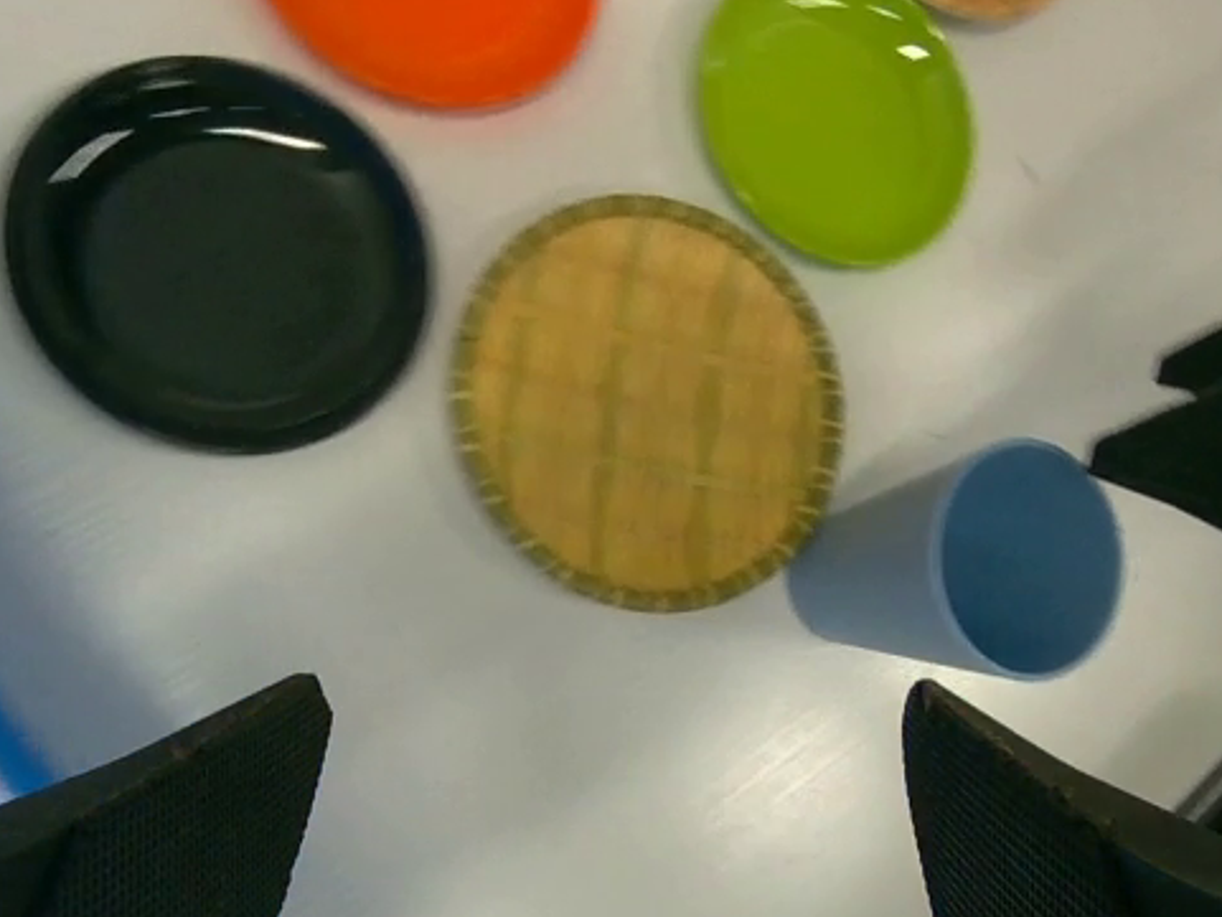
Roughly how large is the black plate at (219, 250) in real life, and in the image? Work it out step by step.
Real span ≈ 14.4 cm
Opposite edges: (131, 424), (300, 88)
Span in the image = √((300 − 131)² + (424 − 88)²) = 376 px
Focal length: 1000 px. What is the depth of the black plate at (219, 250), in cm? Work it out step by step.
Depth = focal length × real span ÷ span in the image = 1000 × 14.4 ÷ 376 = 38.3 cm
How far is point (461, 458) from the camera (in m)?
0.392
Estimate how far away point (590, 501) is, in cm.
41.6
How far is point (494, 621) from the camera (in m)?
0.410
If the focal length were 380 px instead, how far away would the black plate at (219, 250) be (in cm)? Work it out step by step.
Depth = focal length × real span ÷ span in the image = 380 × 14.4 ÷ 376 = 14.6 cm
